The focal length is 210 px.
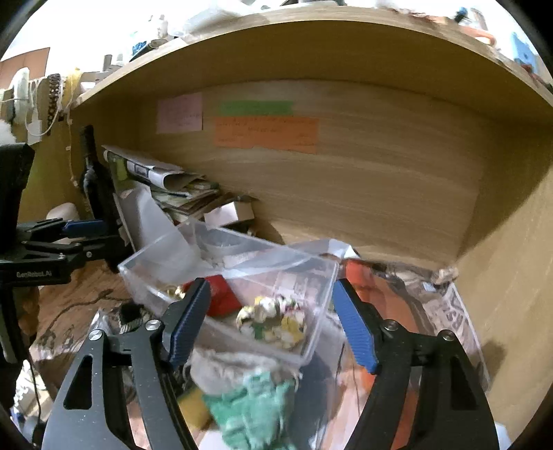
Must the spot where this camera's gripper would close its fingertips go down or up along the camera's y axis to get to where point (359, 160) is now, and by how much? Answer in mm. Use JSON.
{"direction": "up", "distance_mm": 149}

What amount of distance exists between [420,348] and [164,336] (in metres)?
0.10

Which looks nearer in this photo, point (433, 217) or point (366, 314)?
point (366, 314)

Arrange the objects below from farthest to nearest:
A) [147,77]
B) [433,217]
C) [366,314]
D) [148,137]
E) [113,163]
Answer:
1. [148,137]
2. [113,163]
3. [433,217]
4. [147,77]
5. [366,314]

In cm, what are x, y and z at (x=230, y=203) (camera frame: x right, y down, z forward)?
(-7.4, -4.5, 37.4)

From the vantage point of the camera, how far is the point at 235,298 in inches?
11.56

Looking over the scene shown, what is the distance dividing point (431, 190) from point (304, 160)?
234 mm

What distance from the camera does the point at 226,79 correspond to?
0.30 meters

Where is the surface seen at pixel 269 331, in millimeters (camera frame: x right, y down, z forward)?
(-3, 126, 241)

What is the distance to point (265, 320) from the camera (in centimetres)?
25.5

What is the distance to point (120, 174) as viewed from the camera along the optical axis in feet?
1.10

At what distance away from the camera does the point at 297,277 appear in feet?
1.17

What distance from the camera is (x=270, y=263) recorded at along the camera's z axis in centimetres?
37.1

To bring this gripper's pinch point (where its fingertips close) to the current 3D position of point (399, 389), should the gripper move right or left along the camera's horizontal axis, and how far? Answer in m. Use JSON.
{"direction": "right", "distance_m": 0.036}

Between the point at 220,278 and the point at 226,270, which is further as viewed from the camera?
the point at 226,270

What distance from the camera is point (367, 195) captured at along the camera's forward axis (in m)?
0.34

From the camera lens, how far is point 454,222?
0.28 meters

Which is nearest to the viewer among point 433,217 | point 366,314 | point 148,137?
point 366,314

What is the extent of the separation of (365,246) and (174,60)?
0.42m

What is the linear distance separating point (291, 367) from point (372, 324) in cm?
13.3

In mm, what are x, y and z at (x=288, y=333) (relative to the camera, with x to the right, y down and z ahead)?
(21, 129, 242)

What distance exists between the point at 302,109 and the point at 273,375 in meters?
0.37

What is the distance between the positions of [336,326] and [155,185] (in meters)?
0.38

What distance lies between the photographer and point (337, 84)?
0.27m

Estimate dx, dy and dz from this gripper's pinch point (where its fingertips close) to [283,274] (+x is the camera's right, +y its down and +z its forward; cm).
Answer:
(1.9, 4.1, 23.3)

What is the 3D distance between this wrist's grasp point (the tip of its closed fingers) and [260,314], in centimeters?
14.9

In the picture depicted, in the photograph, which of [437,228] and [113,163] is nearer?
[437,228]
